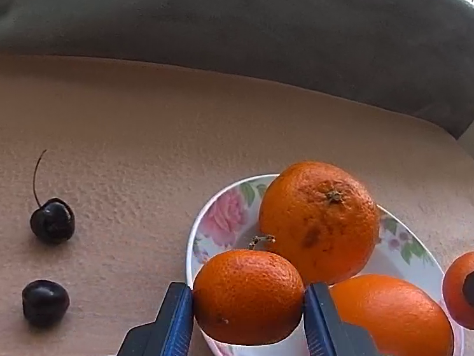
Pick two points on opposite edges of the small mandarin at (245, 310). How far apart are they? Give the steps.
Actual span ≈ 3.0 cm
Opposite edges: (242, 345), (252, 250)
Span in the image = √((252 - 242)² + (345 - 250)²) = 96 px
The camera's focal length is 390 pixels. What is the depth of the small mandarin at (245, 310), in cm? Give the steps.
Depth = focal length · actual span / span in the image = 390 · 3.0 / 96 = 12.2 cm
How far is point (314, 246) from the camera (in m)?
0.20
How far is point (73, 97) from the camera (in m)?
0.29
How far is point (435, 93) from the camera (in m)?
0.46
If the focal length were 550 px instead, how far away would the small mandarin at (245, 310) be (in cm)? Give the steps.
Depth = focal length · actual span / span in the image = 550 · 3.0 / 96 = 17.2 cm
